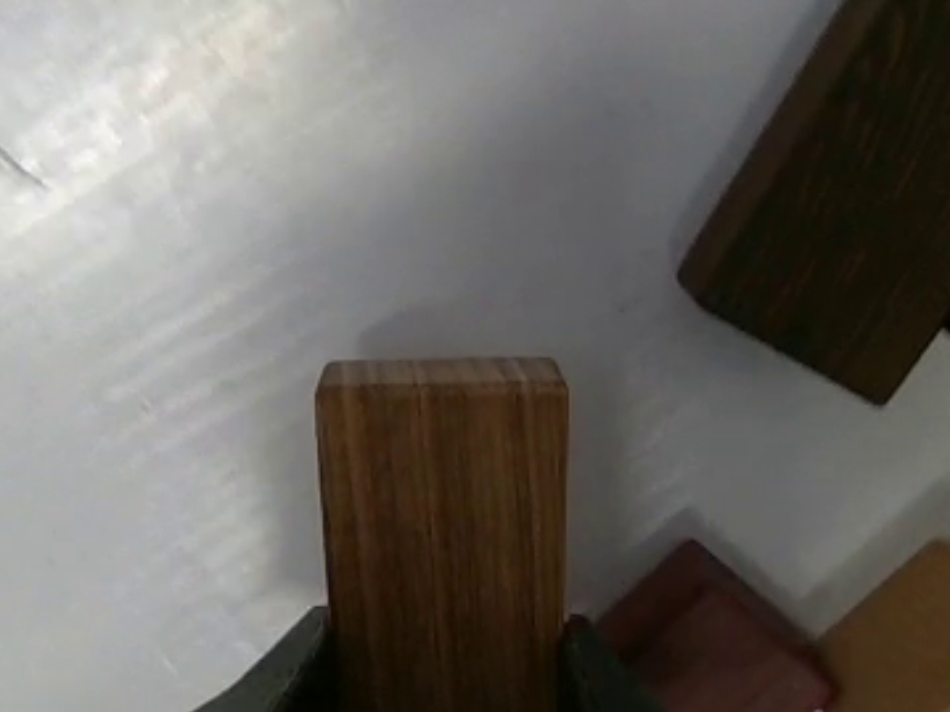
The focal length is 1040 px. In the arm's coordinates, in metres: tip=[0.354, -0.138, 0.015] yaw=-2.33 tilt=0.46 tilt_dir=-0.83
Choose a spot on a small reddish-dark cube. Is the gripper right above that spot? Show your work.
Small reddish-dark cube: pixel (723, 655)
Spot straight below the gripper: (452, 629)
Error right in the image ≈ 0.040 m
Error up in the image ≈ -0.002 m
Image right, in the arm's axes = (cos(yaw), sin(yaw)) = (cos(-2.33), sin(-2.33)) = (-0.688, -0.725)
Image up, in the arm's axes = (-sin(yaw), cos(yaw)) = (0.725, -0.688)
Move = error right · image right + error up · image up = 0.040 · (-0.688, -0.725) + (-0.002) · (0.725, -0.688) = (-0.029, -0.028) m
New position = tip + move = (0.354, -0.138) + (-0.029, -0.028) = (0.325, -0.166) m
Length of the move = √((-0.029)² + (-0.028)²) = 0.040 m
Lined up (within 0.02 m)? 0.040 ≥ 0.02, so no
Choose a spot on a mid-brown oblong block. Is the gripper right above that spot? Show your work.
Mid-brown oblong block: pixel (440, 575)
Spot straight below the gripper: (452, 629)
Error right in the image ≈ 0.000 m
Error up in the image ≈ 0.016 m
Image right, in the arm's axes = (cos(yaw), sin(yaw)) = (cos(-2.33), sin(-2.33)) = (-0.688, -0.725)
Image up, in the arm's axes = (-sin(yaw), cos(yaw)) = (0.725, -0.688)
Move = error right · image right + error up · image up = 0.000 · (-0.688, -0.725) + 0.016 · (0.725, -0.688) = (0.012, -0.011) m
New position = tip + move = (0.354, -0.138) + (0.012, -0.011) = (0.366, -0.149) m
Length of the move = √(0.012² + (-0.011)²) = 0.016 m
Lined up (within 0.02 m)? 0.016 < 0.02, so yes
